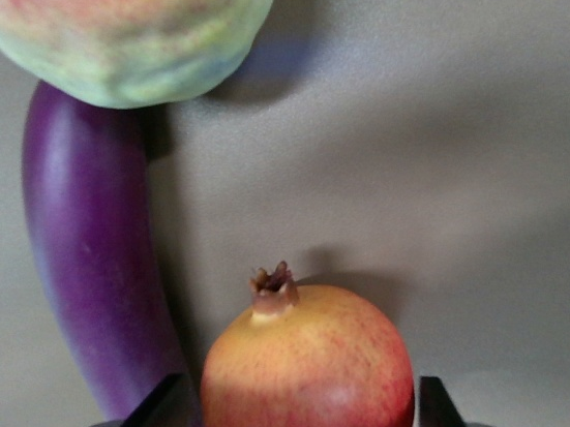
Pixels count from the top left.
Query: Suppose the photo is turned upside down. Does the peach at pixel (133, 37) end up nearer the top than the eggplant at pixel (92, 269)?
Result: No
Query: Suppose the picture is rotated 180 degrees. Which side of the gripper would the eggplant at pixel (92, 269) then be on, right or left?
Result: Right
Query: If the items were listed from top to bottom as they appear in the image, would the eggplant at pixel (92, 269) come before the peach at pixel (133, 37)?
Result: No
